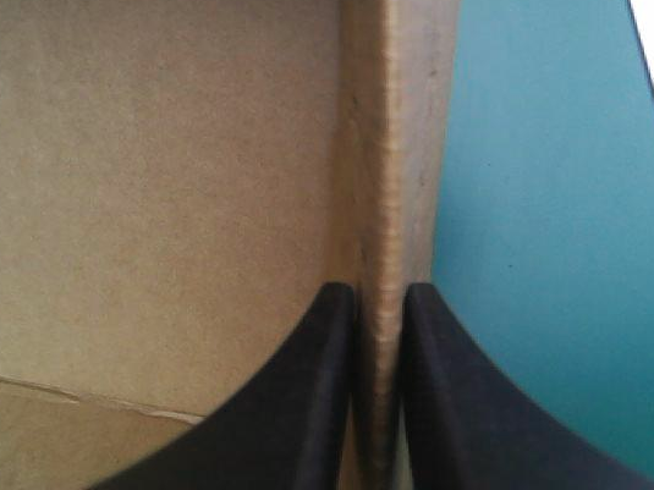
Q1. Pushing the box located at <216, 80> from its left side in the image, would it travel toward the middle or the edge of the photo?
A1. the middle

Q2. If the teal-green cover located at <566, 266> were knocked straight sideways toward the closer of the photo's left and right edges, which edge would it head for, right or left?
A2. right

